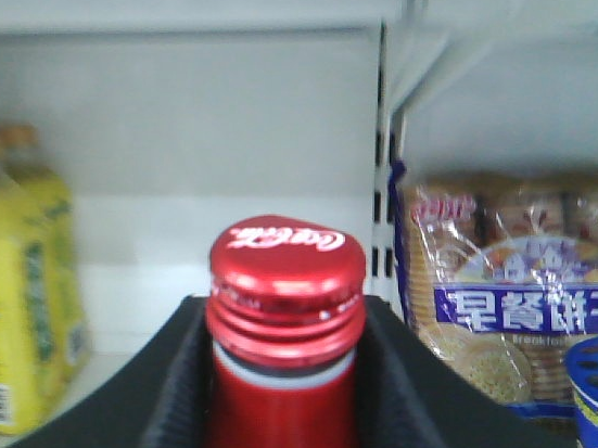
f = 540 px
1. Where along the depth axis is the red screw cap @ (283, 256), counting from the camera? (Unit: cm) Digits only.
9.2
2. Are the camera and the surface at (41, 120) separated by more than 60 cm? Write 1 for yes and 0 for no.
0
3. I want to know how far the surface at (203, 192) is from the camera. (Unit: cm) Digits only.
45.8
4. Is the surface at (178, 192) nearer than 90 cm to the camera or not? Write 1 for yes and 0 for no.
1
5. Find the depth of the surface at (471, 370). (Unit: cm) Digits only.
37.4
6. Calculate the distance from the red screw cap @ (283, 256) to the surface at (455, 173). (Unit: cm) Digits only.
33.2
